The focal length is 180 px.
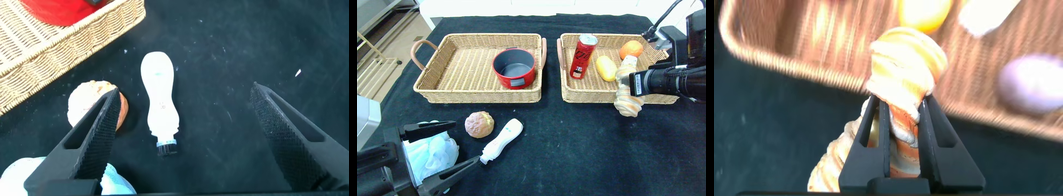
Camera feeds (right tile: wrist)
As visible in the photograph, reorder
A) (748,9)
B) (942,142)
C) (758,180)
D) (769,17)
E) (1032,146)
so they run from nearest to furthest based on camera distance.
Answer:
1. (942,142)
2. (748,9)
3. (769,17)
4. (758,180)
5. (1032,146)

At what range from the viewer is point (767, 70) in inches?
8.64

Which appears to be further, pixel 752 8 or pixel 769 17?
pixel 769 17

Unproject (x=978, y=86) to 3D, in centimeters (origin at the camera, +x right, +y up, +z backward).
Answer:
(12.0, 1.8, -23.2)

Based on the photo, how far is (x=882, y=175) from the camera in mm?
67

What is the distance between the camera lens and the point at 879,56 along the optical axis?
101mm

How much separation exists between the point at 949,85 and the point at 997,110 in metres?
0.07

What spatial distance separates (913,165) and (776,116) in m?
0.19

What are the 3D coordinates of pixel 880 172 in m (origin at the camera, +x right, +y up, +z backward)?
(-0.003, -0.028, -0.068)

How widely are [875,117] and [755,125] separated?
7.81 inches

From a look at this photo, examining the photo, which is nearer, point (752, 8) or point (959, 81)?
point (752, 8)

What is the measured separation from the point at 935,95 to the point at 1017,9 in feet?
0.52

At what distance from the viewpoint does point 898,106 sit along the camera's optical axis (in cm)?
9.4

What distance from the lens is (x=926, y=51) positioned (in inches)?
3.82

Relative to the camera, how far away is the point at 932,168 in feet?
0.23

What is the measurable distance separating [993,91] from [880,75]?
7.71 inches

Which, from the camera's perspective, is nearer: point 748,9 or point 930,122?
point 930,122

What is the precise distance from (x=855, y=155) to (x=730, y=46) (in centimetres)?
16.4

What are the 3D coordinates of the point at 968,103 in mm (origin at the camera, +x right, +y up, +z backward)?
(105, -4, -231)

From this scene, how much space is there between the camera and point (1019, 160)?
0.24 m

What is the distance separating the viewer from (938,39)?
0.755 feet

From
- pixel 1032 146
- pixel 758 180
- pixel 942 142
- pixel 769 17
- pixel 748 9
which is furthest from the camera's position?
pixel 1032 146

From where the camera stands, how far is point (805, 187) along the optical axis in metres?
0.22
